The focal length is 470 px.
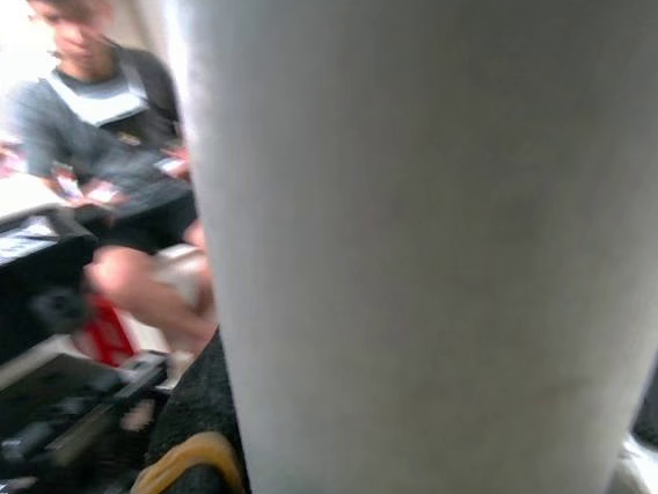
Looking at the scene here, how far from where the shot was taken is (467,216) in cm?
4.3

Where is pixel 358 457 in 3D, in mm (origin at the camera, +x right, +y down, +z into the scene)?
(4, 26, 59)

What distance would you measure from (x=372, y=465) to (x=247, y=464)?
0.058 feet

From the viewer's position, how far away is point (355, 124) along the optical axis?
0.137ft

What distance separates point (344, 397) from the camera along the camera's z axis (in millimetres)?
55

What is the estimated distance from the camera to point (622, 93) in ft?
0.13

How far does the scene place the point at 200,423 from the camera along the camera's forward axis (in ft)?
0.21

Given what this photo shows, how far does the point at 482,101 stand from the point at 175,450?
0.183 ft

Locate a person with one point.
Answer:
(102, 145)

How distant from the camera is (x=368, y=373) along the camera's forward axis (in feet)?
0.17

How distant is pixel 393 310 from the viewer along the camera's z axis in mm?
48

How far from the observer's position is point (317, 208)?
0.05 meters

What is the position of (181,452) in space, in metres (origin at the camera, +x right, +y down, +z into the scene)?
(-0.019, 0.027, 0.062)

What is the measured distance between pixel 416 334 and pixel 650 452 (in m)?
0.04

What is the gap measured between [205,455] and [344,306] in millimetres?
30
